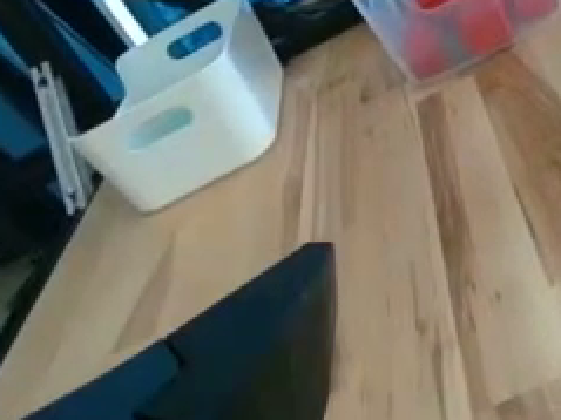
Compare the point at (x=376, y=191) with the point at (x=123, y=76): which one is closer to the camera? Reply in plain English.
The point at (x=376, y=191), it seems.
Compare the point at (x=329, y=22) with the red blocks seen at (x=468, y=5): which one is closer to the camera? Reply in plain English.
The red blocks seen at (x=468, y=5), it seems.
Compare the point at (x=383, y=231) with the point at (x=423, y=55): which one is closer to the camera? Reply in plain English.
The point at (x=383, y=231), it seems.
Compare the point at (x=38, y=19) with the point at (x=515, y=71): which one is closer to the camera? Reply in plain English.
The point at (x=515, y=71), it seems.
In the actual world, the point at (x=123, y=76) is how far from the point at (x=329, y=22) in cm? Reply in plain English.
They're about 19.6cm apart.
